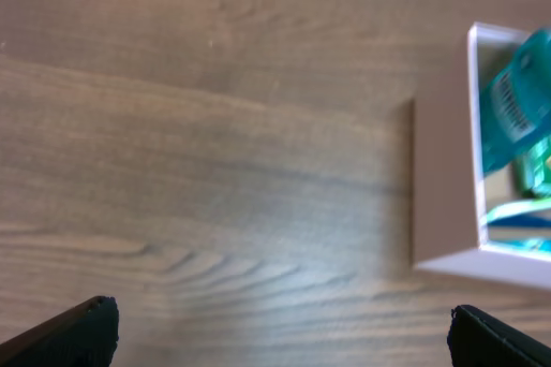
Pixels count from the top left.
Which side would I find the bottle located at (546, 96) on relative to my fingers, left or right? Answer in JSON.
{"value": "right"}
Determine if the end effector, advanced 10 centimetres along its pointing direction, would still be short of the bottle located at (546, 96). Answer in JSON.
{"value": true}
